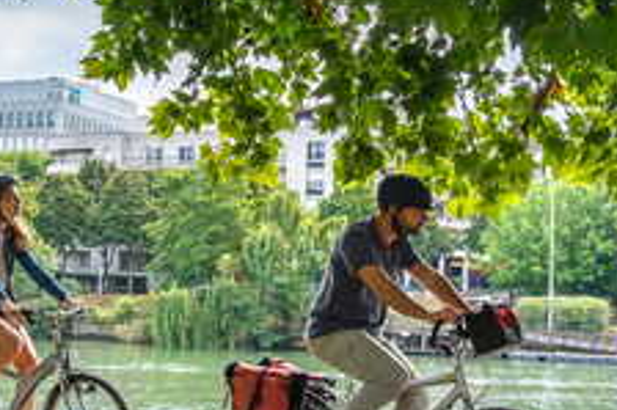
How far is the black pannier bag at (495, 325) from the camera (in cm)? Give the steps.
Edge pixels: (461, 328), (521, 328)
Actual span ≈ 34.2 cm
Span in the image = 521 - 461 = 60 px
Focal length ≈ 1180 px
Distance = focal length * actual span / span in the image = 1180 * 34.2 / 60 = 672.6 cm
